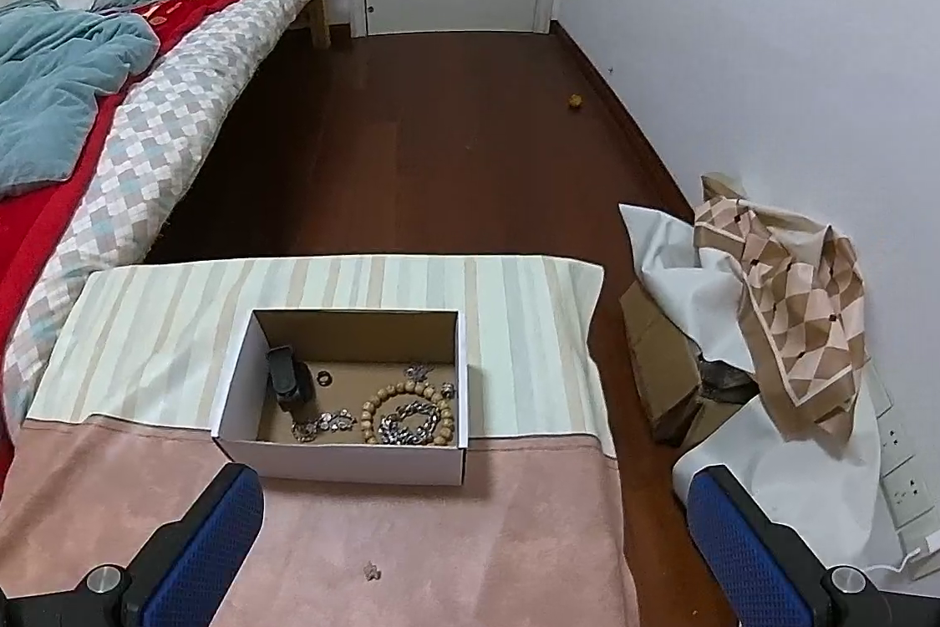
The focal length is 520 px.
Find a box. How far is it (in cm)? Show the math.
Pixel: (363, 347)
Edge pixels: (339, 482), (341, 310)
Apparent size = √((341 − 339)² + (482 − 310)²) = 172 px
Actual size ≈ 13.6 cm
Distance = focal length × actual size / apparent size = 520 × 13.6 / 172 = 41.1 cm
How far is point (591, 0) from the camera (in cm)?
167.0
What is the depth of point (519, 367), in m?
0.459
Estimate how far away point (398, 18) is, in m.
2.067
